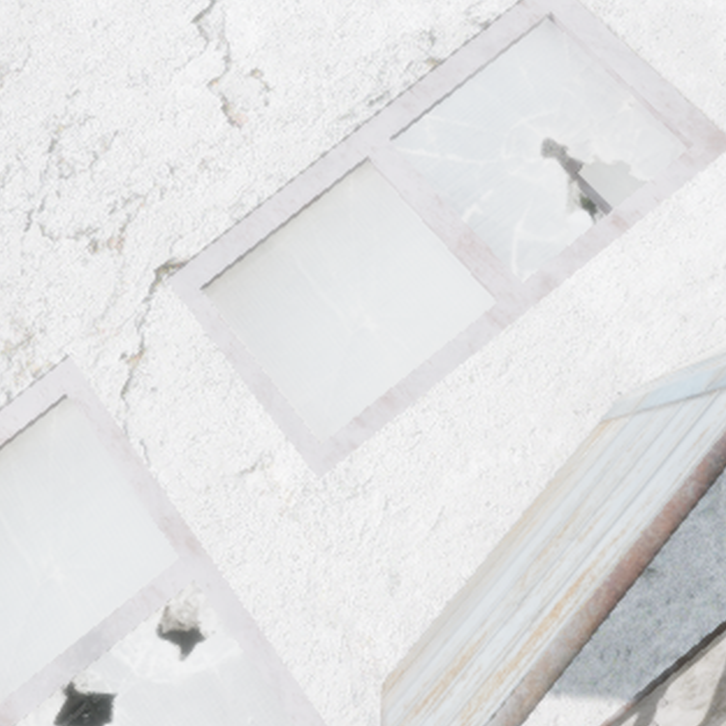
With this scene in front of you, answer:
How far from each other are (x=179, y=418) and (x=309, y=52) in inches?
84.6

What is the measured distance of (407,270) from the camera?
56.9 ft

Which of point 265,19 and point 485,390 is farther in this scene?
point 265,19

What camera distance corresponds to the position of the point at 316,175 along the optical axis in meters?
3.97

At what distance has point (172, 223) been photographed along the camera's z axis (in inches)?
154

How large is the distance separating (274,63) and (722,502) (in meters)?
3.15

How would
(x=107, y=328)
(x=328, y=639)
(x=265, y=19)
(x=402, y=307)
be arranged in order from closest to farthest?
1. (x=328, y=639)
2. (x=107, y=328)
3. (x=265, y=19)
4. (x=402, y=307)

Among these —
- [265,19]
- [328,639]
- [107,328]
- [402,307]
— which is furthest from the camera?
[402,307]

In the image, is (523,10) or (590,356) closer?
(590,356)

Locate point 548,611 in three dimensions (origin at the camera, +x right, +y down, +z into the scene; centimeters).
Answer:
(50, 69, 222)

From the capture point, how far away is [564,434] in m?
3.70

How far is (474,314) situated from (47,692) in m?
7.47

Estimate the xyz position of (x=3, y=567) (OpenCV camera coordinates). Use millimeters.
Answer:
(-7268, 4073, 14509)

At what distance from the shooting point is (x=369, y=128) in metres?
4.00

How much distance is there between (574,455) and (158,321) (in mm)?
2145

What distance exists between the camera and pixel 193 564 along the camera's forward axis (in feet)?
12.0

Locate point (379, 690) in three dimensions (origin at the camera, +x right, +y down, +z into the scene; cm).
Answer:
(5, 148, 355)

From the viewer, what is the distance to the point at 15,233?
12.8 feet

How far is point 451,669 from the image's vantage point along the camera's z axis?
8.72ft

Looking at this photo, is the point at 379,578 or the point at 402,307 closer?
the point at 379,578

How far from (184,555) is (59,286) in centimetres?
158

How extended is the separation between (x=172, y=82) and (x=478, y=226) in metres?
9.69

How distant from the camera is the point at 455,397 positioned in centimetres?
374
